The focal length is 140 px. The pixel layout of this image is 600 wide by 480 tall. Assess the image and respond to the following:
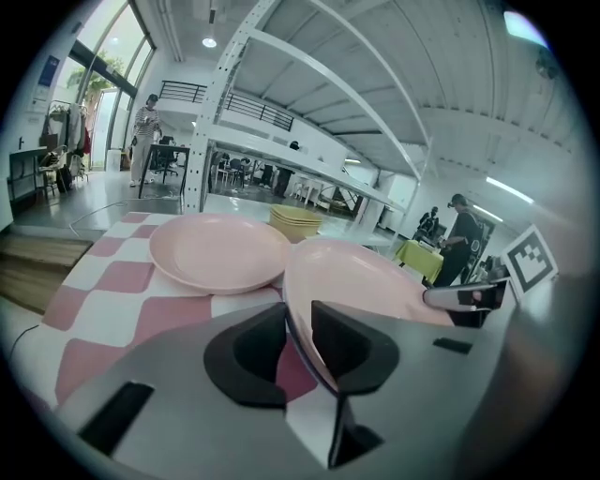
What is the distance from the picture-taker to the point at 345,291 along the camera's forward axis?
0.606 ft

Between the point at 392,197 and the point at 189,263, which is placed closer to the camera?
the point at 189,263

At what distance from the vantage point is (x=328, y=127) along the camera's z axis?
1.050 m

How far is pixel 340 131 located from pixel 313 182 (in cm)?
320.3

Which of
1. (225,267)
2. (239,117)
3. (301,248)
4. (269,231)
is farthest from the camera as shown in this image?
(239,117)

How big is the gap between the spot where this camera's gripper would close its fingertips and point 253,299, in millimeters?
100

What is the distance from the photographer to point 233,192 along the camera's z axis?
9.656ft

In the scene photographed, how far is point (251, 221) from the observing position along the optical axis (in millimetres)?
337

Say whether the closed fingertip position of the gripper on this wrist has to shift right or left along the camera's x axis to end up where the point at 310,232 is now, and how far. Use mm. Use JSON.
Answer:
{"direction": "right", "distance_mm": 35}

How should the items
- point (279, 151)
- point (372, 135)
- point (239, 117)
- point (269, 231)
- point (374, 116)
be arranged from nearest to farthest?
point (269, 231) → point (279, 151) → point (374, 116) → point (372, 135) → point (239, 117)

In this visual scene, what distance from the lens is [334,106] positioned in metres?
0.676

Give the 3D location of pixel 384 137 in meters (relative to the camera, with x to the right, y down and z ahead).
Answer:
(0.606, -0.681, 0.772)

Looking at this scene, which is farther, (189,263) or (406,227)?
(406,227)

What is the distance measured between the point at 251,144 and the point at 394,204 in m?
1.290

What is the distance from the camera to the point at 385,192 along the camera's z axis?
1.741m

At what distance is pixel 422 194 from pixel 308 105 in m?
5.210

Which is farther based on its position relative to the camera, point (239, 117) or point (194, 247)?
point (239, 117)

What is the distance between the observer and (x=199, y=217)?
276 mm

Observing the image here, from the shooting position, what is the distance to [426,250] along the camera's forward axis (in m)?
1.621

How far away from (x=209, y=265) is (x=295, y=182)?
15.299 feet

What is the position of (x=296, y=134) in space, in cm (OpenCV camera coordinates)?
(-2.9, -417.9, 513.1)

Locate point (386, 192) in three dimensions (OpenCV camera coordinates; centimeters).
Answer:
(124.9, -59.9, 174.5)

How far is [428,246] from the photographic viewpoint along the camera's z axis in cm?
176.8

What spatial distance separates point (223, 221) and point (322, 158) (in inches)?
184.07

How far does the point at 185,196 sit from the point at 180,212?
1.454 meters

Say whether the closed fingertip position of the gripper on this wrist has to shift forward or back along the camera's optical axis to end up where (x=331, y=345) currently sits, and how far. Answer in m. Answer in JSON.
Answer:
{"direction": "back", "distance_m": 0.032}

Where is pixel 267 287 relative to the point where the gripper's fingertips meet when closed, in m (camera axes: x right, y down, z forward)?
(-0.053, 0.026, 0.096)
